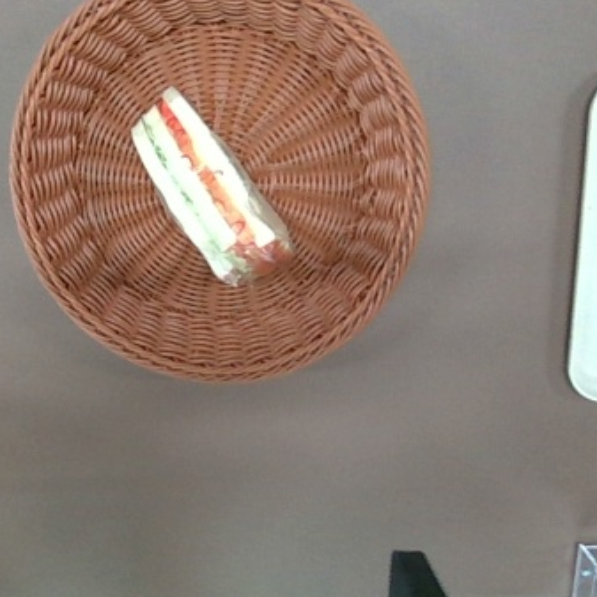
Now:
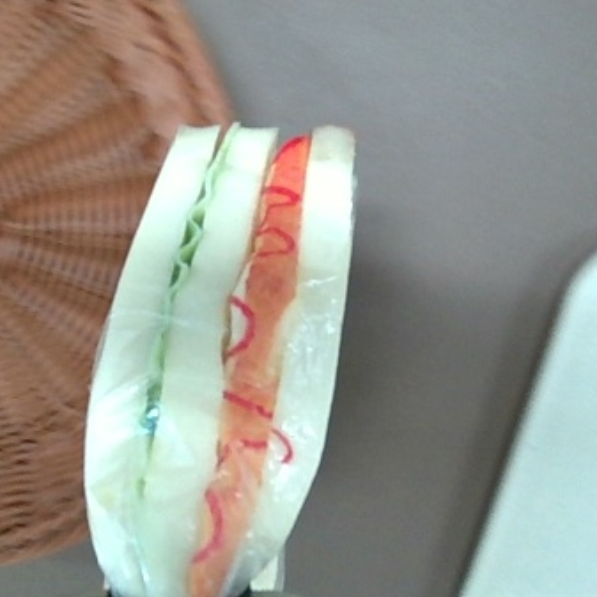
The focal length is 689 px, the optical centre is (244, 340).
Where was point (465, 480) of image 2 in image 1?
[557, 240]
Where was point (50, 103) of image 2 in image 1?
[279, 90]
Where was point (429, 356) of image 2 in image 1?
[519, 173]
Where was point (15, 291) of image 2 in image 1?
[277, 205]
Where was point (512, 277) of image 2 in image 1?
[555, 113]
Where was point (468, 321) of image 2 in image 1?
[537, 146]
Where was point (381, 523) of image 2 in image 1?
[515, 281]
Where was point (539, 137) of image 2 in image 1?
[551, 31]
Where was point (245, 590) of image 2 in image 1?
on the gripper
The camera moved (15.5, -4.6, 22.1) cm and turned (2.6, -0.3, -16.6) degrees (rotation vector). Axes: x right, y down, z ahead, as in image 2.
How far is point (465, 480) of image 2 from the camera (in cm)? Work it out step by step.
Same point in image 1: (557, 240)
Lens distortion: small
With the camera's turn undone = (557, 240) rotated by (-2.6, 0.3, 16.6) degrees = (572, 365)
Shift in y = 365 - 480 = -115 px
Pixels from centre = 365 - 340 = 25 px
Depth = (focal length × move down - pixels from centre × move ahead) / shift = (689 × (-4.6) - 25 × 22.1) / (-115) = (-3169.4 - 552.5) / (-115) = -3721.9 / (-115) = 32.4 cm
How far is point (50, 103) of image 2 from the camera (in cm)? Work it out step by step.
Same point in image 1: (279, 90)
Lens distortion: small
With the camera's turn undone = (279, 90) rotated by (-2.6, 0.3, 16.6) degrees = (347, 145)
Shift in x = 347 - 50 = 297 px
Pixels from centre = 347 - 244 = 103 px
Depth = (focal length × move right - pixels from centre × move ahead) / shift = (689 × 15.5 - 103 × 22.1) / 297 = (10679.5 - 2276.3) / 297 = 8403.2 / 297 = 28.3 cm
